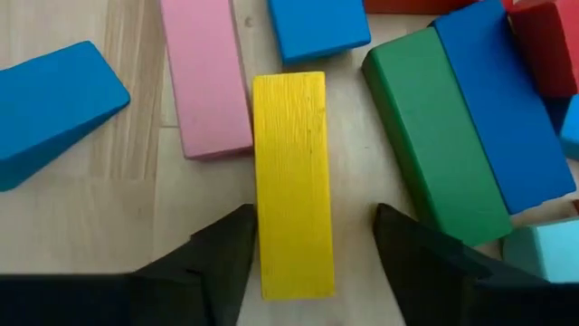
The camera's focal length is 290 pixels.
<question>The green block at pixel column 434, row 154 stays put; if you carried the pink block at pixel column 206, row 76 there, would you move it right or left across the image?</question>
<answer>right</answer>
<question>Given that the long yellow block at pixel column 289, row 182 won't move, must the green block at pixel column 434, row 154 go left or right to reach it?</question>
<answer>left</answer>
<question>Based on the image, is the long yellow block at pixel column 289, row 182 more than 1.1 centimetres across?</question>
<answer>Yes.</answer>
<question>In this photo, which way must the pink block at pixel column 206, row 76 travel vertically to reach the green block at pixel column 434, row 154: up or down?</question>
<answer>down</answer>
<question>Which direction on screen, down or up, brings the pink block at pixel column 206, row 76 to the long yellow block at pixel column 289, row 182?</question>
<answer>down</answer>
